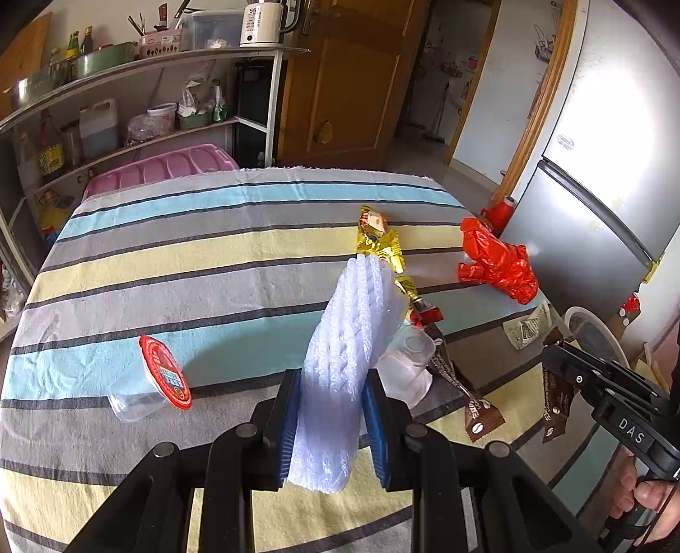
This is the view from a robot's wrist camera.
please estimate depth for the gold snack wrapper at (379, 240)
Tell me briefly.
The gold snack wrapper at (379, 240) sits about 22.5 cm away.
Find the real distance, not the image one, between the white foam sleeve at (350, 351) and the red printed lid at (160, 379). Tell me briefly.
Just about 9.3 cm.
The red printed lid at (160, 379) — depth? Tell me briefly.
It's about 10.7 cm away.
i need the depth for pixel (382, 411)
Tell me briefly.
Approximately 8.3 cm.
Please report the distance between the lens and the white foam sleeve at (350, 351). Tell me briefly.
Looks like 10.9 cm.
